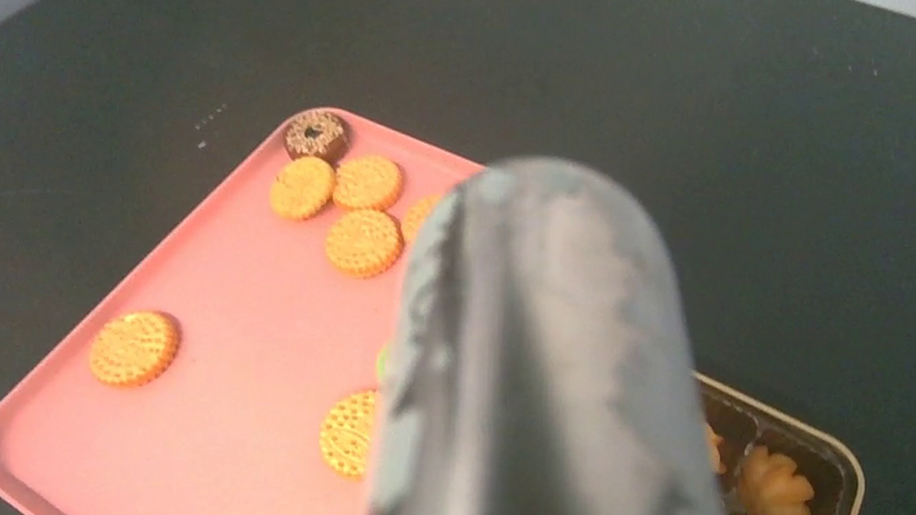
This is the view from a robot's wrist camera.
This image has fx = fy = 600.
<question>Is the width of the plain orange cookie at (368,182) over 0.064 m? Return JSON.</question>
<answer>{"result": false}</answer>
<question>The pink tray at (169,474) is the target. Which way does the plain orange cookie have to move in the image to reach it, right or left? Return JSON.</question>
<answer>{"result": "left"}</answer>
<question>Image question: is the pink tray at (169,474) up or down from the plain orange cookie? Return JSON.</question>
<answer>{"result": "down"}</answer>
